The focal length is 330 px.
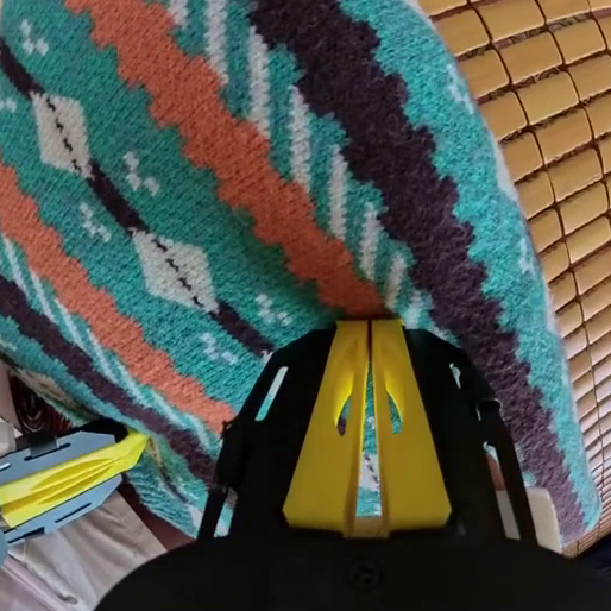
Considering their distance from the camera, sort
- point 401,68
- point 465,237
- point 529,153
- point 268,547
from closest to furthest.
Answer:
1. point 268,547
2. point 401,68
3. point 465,237
4. point 529,153

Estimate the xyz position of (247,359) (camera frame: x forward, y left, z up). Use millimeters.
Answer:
(144, 25, -23)

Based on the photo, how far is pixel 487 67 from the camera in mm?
116

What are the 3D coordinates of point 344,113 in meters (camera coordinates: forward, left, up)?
(0.089, -0.010, 0.057)

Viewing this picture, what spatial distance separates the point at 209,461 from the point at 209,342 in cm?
9.4

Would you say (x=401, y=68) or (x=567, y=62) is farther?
(x=567, y=62)

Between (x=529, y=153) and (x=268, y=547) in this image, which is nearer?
(x=268, y=547)

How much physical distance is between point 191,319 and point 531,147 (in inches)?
7.16

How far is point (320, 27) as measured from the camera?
7.6cm

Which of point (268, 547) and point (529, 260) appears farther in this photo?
point (529, 260)

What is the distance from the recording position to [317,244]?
0.112 m

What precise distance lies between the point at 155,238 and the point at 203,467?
148mm

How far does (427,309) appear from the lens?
11.8 centimetres

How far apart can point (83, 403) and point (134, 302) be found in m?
0.112

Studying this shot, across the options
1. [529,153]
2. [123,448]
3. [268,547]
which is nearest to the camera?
[268,547]

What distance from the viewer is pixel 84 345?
0.523ft

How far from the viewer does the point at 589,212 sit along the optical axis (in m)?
0.145

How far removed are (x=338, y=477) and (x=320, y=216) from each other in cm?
7.8

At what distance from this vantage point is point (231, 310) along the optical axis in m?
0.131

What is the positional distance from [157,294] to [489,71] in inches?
7.04

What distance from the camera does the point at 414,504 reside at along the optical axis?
0.185ft

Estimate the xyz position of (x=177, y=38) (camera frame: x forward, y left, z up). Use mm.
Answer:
(82, 43, 81)

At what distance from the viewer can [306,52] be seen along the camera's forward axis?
8.1cm
